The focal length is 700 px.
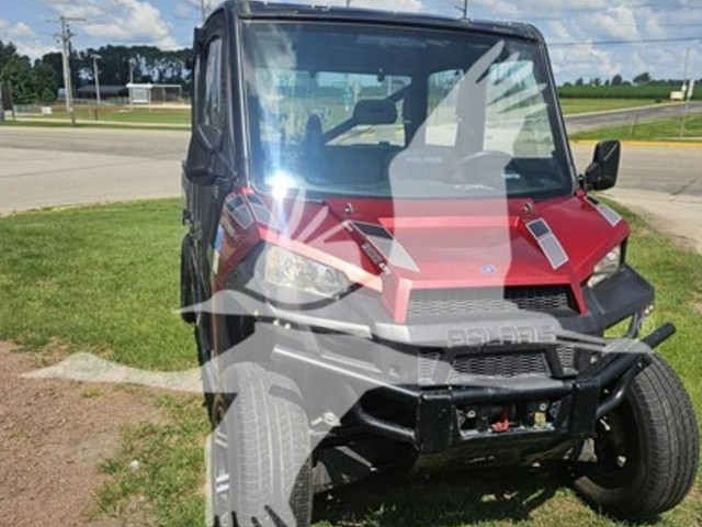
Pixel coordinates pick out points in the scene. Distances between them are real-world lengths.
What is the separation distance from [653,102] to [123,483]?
247ft

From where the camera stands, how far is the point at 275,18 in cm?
337

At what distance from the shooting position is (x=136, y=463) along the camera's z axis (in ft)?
11.9

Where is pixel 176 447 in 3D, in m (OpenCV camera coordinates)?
(-0.96, 1.01, 3.81)

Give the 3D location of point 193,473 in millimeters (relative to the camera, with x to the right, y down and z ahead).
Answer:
(-808, 1078, 3545)

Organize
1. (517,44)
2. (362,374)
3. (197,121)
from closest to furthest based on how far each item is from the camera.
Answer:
(362,374), (517,44), (197,121)

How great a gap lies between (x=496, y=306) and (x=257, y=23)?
1.79 metres

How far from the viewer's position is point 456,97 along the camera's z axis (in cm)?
366

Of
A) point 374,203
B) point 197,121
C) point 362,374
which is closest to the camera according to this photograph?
point 362,374

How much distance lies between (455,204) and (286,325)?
0.99 metres

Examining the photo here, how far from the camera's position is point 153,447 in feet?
12.5

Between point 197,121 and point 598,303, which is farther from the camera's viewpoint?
point 197,121

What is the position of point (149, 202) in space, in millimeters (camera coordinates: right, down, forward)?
(-3693, -1113, 12846)

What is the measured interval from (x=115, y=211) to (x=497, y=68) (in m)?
9.12

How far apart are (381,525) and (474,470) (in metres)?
0.63

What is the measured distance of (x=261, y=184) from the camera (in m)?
3.01

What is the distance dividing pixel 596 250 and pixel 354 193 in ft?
3.39

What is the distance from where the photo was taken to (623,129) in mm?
34632

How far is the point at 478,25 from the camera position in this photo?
12.2 ft

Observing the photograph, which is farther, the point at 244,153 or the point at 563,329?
the point at 244,153

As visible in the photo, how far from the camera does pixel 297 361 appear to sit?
2.52m

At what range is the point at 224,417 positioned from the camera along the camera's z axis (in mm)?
2757
